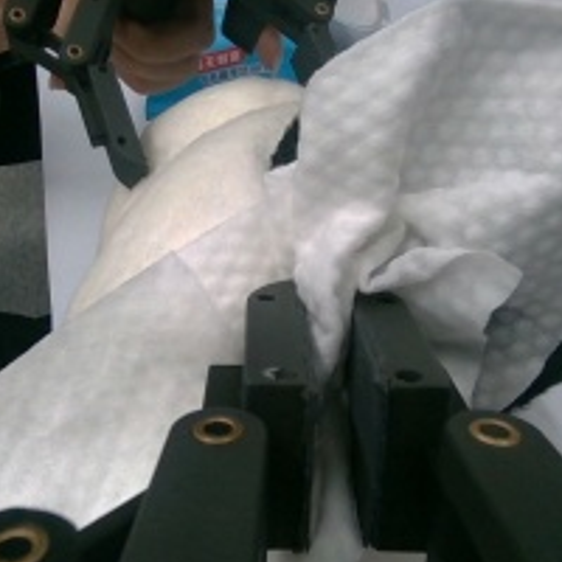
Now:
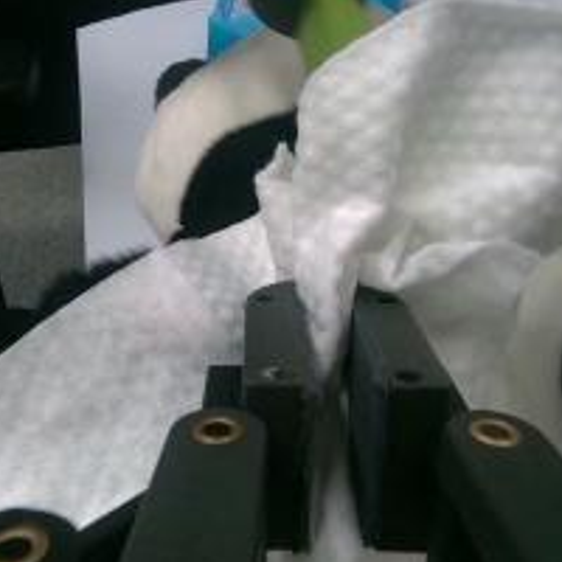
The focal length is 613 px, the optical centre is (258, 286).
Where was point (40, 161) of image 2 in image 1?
[14, 177]
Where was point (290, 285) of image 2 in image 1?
moved
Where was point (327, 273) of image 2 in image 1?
moved
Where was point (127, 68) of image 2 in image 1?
hidden
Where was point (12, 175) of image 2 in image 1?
out of view
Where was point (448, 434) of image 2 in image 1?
on the gripper
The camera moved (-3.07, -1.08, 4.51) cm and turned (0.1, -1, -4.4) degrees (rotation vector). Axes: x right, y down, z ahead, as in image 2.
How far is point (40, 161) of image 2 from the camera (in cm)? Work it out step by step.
In image 1: (14, 177)
Lens distortion: small
Without the rotation = (14, 177) rotated by (-0.1, 1, 4.4) degrees = (35, 161)
Shift in x = 35 - 40 = -5 px, too small to triangulate
Depth by eye ≈ 167.2 cm
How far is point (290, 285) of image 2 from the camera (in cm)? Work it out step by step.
In image 1: it moved, so can't triangulate
Depth by eye ≈ 11.8 cm
